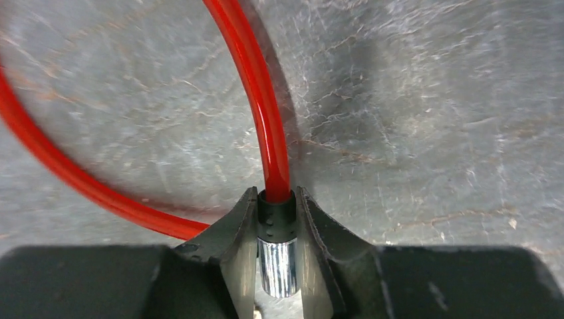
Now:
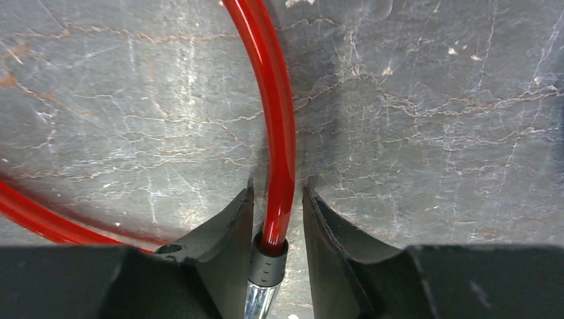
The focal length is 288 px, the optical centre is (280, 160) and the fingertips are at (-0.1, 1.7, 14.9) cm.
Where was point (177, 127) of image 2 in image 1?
[156, 95]
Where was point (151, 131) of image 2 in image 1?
[140, 105]
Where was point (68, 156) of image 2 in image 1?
[98, 144]
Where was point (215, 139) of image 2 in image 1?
[185, 96]
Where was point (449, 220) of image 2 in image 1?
[455, 124]
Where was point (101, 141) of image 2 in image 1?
[113, 124]
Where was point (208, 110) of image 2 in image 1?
[171, 71]
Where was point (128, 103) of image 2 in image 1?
[118, 85]
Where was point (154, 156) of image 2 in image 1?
[149, 127]
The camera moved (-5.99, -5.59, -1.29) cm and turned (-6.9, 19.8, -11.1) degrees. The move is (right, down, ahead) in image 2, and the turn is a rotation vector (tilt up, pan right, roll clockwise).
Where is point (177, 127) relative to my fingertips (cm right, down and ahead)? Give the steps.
Match in image 1: (156, 95)
Lens distortion: small
Without the rotation = (156, 95) rotated by (6.9, -19.8, 11.1) degrees = (26, -6)
Disparity in x = 26 - 177 = -151 px
Pixels from centre = 26 - 280 = -254 px
Depth = (focal length · move right - pixels from centre · move ahead) / disparity = (288 · (-5.99) - (-254) · (-1.29)) / (-151) = (-1725.12 - 327.66) / (-151) = -2052.78 / (-151) = 13.6 cm
Right of the camera = (x - centre x) · depth / focal length = (177 - 280) · 13.6 / 288 = -4.9 cm
Down from the camera = (y - centre y) · depth / focal length = (127 - 160) · 13.6 / 288 = -1.6 cm
Offset = (right, down, depth) - fingertips = (-4.9, -1.6, 13.6) - (-0.1, 1.7, 14.9) = (-4.8, -3.3, -1.3) cm
Would the fingertips close on that exact spot? no
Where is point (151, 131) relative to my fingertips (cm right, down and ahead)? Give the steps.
Match in image 1: (140, 105)
Lens distortion: small
Without the rotation = (140, 105) rotated by (6.9, -19.8, 11.1) degrees = (-2, -1)
Disparity in x = -2 - 151 = -153 px
Pixels from centre = -2 - 280 = -282 px
Depth = (focal length · move right - pixels from centre · move ahead) / disparity = (288 · (-5.99) - (-282) · (-1.29)) / (-153) = (-1725.12 - 363.78) / (-153) = -2088.9 / (-153) = 13.7 cm
Right of the camera = (x - centre x) · depth / focal length = (151 - 280) · 13.7 / 288 = -6.1 cm
Down from the camera = (y - centre y) · depth / focal length = (131 - 160) · 13.7 / 288 = -1.4 cm
Offset = (right, down, depth) - fingertips = (-6.1, -1.4, 13.7) - (-0.1, 1.7, 14.9) = (-6.0, -3.1, -1.2) cm
Would the fingertips close on that exact spot? no
